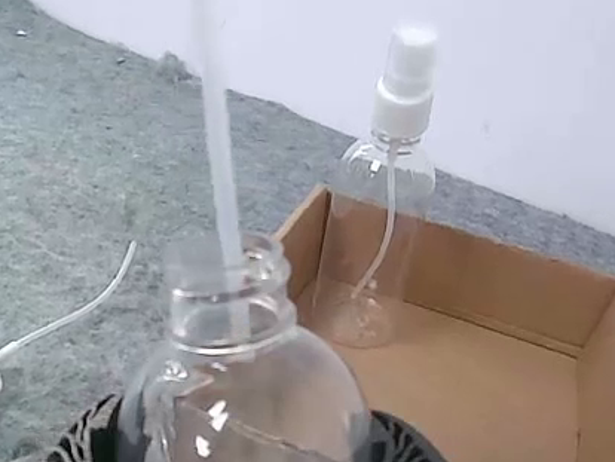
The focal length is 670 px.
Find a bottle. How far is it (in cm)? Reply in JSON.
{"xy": [378, 205], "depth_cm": 28.3}
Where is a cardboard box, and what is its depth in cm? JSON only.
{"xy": [514, 364], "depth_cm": 32.4}
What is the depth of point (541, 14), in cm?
41.3
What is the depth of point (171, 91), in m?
0.547
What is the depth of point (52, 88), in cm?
52.6
